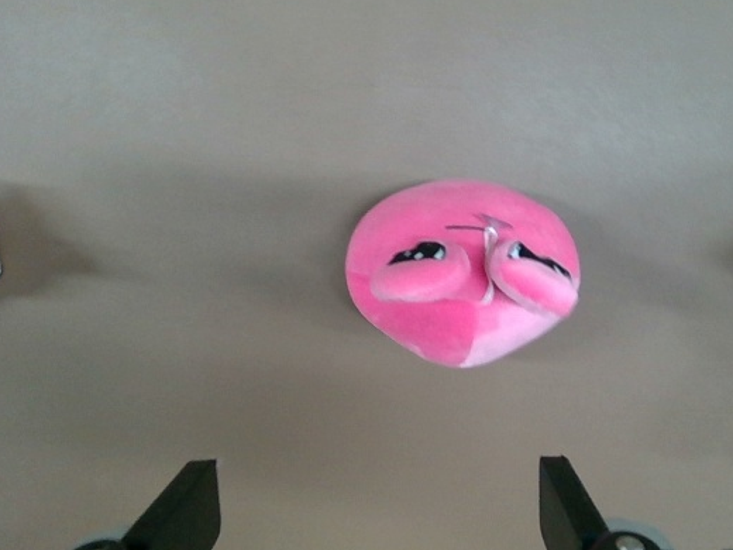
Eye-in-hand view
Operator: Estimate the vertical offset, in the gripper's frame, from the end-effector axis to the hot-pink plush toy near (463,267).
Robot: Up 41 mm.
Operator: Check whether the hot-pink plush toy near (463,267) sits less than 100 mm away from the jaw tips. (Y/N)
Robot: N.
